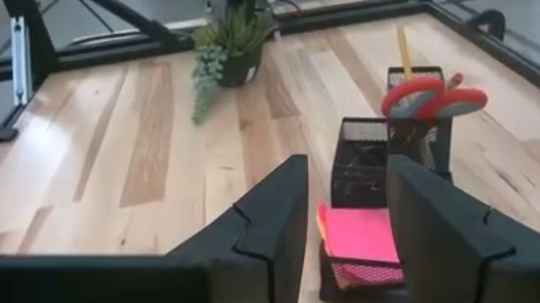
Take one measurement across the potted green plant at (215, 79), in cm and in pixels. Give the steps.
True size ≈ 17.2 cm
Edge pixels: (201, 121), (242, 6)
Size in pixels = √((242 - 201)² + (121 - 6)²) = 122 px
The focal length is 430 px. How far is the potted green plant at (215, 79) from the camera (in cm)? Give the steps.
Distance = focal length · true size / size in pixels = 430 · 17.2 / 122 = 60.6 cm
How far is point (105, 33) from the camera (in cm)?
82.2
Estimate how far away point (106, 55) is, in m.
0.774
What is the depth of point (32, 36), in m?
0.717
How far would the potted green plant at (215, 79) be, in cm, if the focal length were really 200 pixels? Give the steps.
Distance = focal length · true size / size in pixels = 200 · 17.2 / 122 = 28.2 cm
